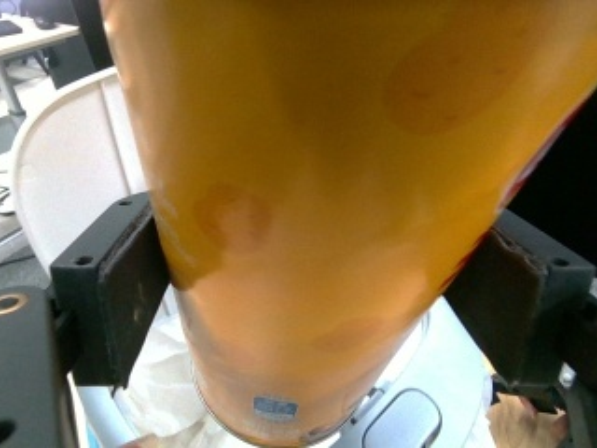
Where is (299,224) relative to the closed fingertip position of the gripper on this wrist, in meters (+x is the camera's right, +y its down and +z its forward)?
(-0.004, -0.002, -0.054)

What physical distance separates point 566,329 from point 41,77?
3689 millimetres

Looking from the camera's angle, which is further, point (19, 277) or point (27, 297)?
point (19, 277)

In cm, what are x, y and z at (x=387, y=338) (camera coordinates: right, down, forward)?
(1.8, 2.4, 8.6)

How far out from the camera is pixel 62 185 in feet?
0.535

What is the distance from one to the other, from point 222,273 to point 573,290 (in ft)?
0.206

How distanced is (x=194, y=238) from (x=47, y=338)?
27mm

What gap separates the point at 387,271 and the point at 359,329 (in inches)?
0.68

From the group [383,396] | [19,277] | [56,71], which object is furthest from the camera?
[56,71]

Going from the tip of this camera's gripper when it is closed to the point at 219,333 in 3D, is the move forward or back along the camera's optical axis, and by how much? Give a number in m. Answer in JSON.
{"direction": "back", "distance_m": 0.027}

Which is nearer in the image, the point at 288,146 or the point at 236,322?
the point at 288,146

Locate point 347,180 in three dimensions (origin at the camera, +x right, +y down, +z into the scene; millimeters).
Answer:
(6, -6, 52)

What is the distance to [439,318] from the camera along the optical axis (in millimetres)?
220

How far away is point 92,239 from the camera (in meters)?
0.078

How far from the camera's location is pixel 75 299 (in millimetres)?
70

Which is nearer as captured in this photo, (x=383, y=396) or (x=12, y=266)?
(x=383, y=396)

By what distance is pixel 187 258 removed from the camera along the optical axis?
0.244 feet

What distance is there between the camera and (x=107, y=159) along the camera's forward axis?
17.2 cm

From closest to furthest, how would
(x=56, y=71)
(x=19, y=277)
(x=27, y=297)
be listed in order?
(x=27, y=297), (x=19, y=277), (x=56, y=71)

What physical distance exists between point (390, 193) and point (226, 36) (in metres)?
0.028

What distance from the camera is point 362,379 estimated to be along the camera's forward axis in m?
0.099

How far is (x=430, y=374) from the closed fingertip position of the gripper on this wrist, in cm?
12.2

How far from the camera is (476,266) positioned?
91 mm

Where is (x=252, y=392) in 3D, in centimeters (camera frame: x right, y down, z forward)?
(-1.1, 4.1, 9.8)

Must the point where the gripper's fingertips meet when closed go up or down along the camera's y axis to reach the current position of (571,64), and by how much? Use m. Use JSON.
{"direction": "up", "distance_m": 0.020}

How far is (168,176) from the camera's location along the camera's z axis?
6.2 cm

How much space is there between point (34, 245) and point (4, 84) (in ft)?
6.000
